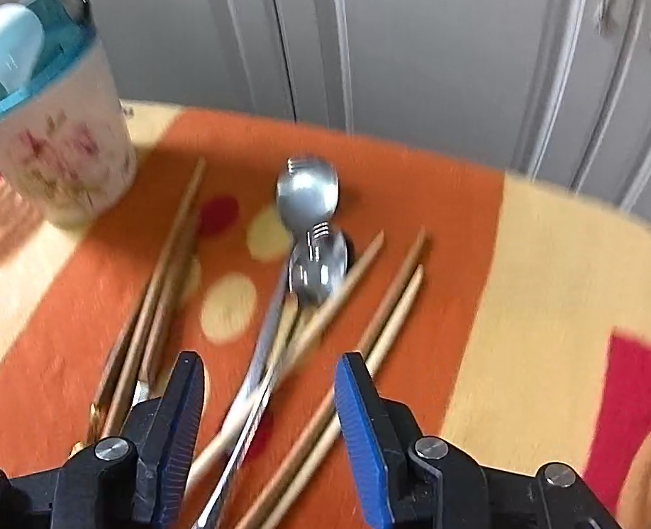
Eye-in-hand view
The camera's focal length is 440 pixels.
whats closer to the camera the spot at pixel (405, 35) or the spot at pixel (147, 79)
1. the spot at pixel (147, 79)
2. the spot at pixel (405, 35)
2
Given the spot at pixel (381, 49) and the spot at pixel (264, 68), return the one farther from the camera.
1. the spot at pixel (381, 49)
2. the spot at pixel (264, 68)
2
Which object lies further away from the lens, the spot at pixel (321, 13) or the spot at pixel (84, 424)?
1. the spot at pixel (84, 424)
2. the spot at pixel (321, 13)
2
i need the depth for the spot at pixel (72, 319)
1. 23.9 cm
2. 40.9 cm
1
